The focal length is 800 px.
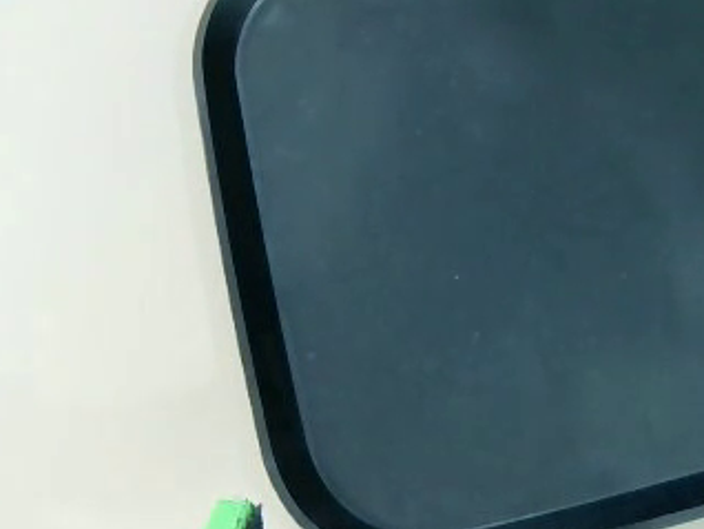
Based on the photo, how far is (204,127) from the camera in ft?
1.031

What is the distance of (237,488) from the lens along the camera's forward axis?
0.302 metres

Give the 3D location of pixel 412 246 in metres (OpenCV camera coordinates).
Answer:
(0.022, -0.007, 0.299)

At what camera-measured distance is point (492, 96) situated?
302 millimetres

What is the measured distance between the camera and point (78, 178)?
34.2 centimetres

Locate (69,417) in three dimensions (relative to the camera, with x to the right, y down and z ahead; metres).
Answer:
(-0.121, 0.063, 0.324)

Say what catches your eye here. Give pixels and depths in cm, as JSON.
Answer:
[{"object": "black tray", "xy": [649, 191], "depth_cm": 28.3}]

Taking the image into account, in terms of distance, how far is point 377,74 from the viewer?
1.031 ft

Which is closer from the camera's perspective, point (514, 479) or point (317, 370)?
point (514, 479)

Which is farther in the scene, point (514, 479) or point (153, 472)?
point (153, 472)

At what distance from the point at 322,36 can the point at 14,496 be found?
23.7 centimetres

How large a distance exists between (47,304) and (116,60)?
0.366 ft

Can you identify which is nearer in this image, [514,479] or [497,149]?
[514,479]

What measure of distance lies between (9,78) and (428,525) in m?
0.281

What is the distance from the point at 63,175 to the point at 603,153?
230 mm

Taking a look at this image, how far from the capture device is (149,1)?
351 mm

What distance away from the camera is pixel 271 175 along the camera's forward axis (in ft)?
1.038

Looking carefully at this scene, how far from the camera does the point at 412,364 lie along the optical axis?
29.1 centimetres
